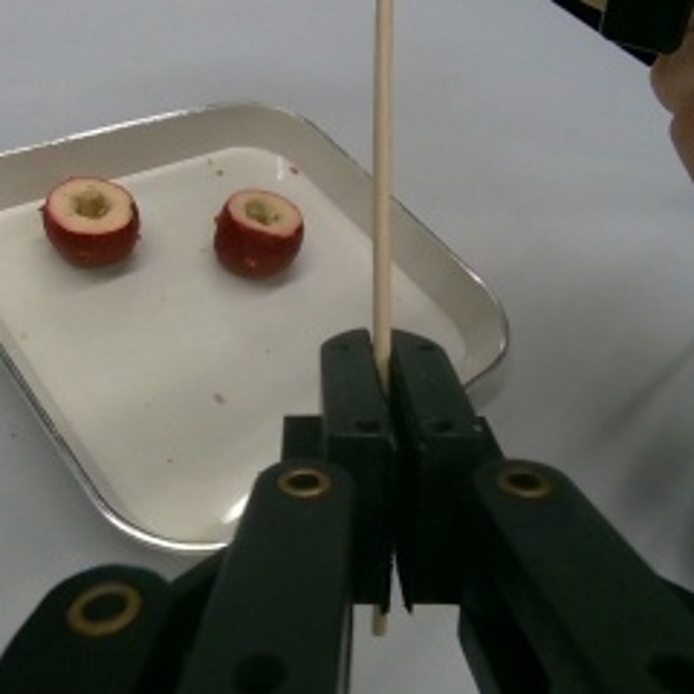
**On screen, relative to the red fruit slice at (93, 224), is the tray at (157, 351) up or down?**
Down

**Would you say the red fruit slice is narrower than 0.013 m? Return a boolean.**
False

**Which way should someone move the red fruit slice so it appears centred left-to-right in the photo, with the camera unchanged?**
Right

**Which way should someone move the tray at (157, 351) so it appears centred left-to-right in the photo, with the camera unchanged?**
Right

